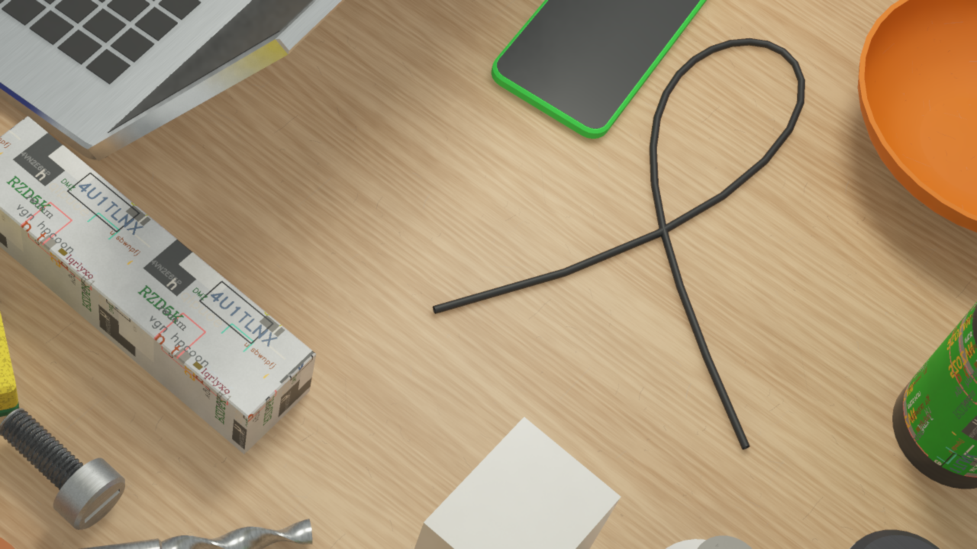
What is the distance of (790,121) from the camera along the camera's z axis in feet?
3.089

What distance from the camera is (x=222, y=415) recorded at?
0.773m

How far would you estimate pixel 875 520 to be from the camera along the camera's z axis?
2.712 ft

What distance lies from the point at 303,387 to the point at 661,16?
319 millimetres

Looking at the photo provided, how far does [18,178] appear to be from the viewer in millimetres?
796

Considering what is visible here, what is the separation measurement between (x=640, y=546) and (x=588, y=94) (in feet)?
0.850

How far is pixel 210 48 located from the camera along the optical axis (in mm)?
834

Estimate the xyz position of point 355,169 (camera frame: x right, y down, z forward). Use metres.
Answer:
(-0.070, -0.055, 0.880)

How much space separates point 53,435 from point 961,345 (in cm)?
42.3

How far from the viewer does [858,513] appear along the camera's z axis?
2.713 ft

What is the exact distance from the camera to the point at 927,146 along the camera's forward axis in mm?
949

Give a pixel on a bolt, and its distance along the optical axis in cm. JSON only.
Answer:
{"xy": [66, 471], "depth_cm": 74.6}

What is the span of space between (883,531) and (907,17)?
0.385m

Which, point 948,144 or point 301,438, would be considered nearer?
point 301,438

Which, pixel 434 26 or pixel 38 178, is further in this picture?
pixel 434 26

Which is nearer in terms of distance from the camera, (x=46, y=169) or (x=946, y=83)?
(x=46, y=169)

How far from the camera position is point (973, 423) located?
2.604 feet

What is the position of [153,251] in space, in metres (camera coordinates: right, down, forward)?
(-0.157, -0.011, 0.788)
